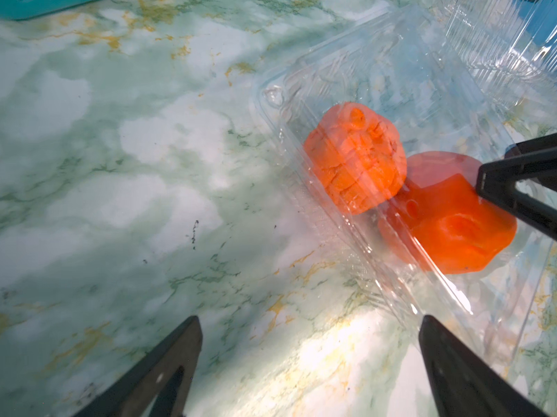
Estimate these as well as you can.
[request] In the actual world, the marble-patterned table at (104, 180) is how far from pixel (47, 127) in centimetres? Just the number.
[reply] 3.5
[request] I'd like the distance from the camera to the marble-patterned table at (104, 180). In centimetres, please. Just the number.
[reply] 13.5
[request] Which of these two is further from the camera: pixel (543, 49), pixel (432, 106)?
[reply] pixel (543, 49)
[request] Let me know the depth of pixel (279, 402). In centimetres, please. Just the number.
[reply] 13.9
